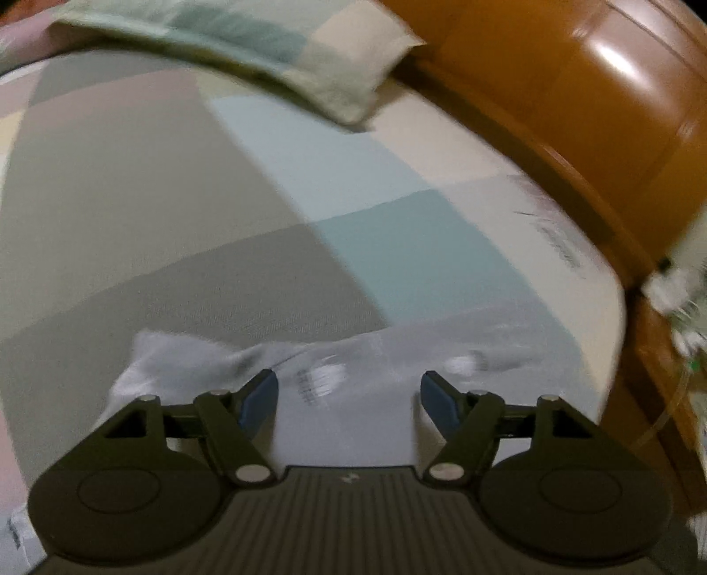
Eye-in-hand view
The scene depth at the surface at <537, 234> is 390 mm.
The scene depth at the surface at <159, 86> is 308 mm.
The scene depth at the surface at <224, 47> is 339 mm.
